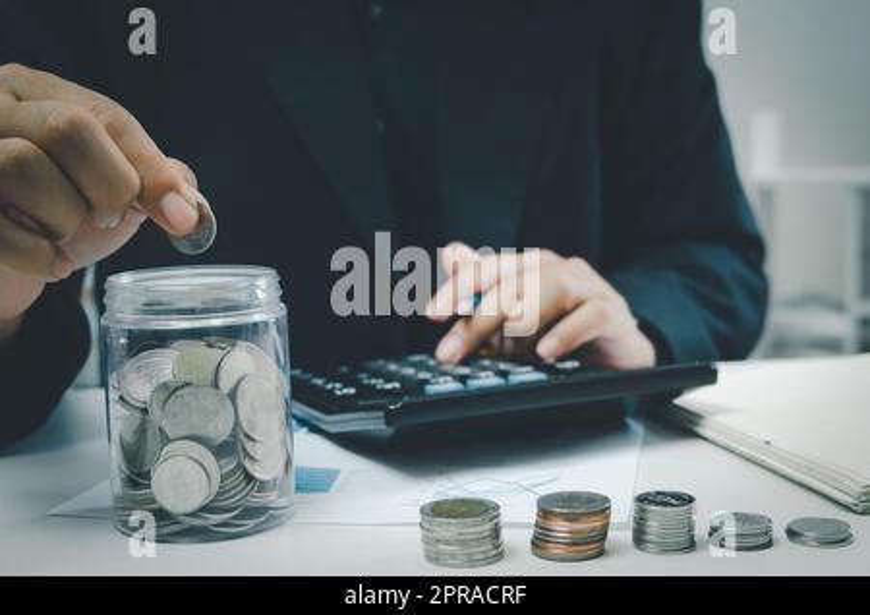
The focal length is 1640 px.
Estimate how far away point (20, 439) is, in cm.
68.2
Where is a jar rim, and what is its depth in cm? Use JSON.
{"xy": [192, 292], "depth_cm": 54.9}
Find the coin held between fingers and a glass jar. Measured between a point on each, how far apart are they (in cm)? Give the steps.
Coin held between fingers: pixel (200, 229), depth ≈ 57.5 cm
Glass jar: pixel (198, 403), depth ≈ 52.3 cm
Offset across the image ≈ 5.8 cm
Depth offset = 57.5 − 52.3 = 5.2 cm
Distance = √(offset across the image² + depth offset²) = √(5.8² + 5.2²) = 7.8 cm
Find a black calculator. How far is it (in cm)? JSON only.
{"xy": [468, 389], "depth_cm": 61.6}
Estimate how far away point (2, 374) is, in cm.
69.0
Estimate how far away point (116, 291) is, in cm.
55.6
